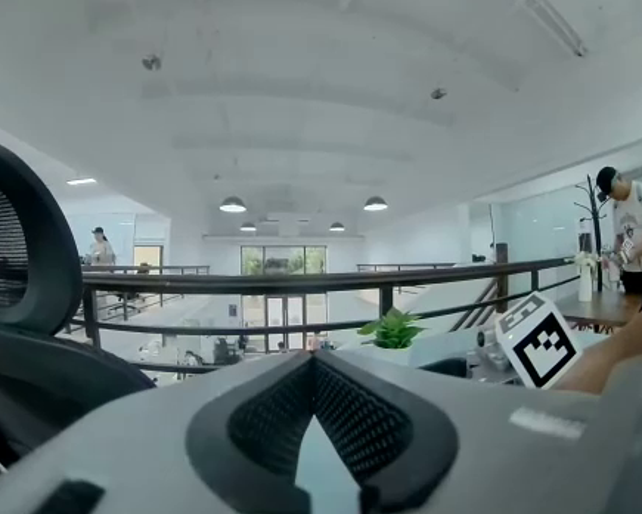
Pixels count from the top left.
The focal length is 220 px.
**What's the depth to the surface at 428,130, in m? A rough figure will do.**
3.9 m

**What's the depth to the surface at 313,197, in m? A rough figure will do.**
6.4 m

**What's the depth to the surface at 270,126, in m? A rough figure will do.**
3.8 m

**What's the depth to the surface at 450,188, in m? A rough figure will do.**
4.2 m

**What's the depth to the surface at 117,176, in m? A rough figure will do.**
2.5 m

**What's the depth to the surface at 164,316, in m? A rough figure will do.**
3.7 m

**Depth reading at the surface at 251,210, in m? A rough figure will do.**
6.3 m

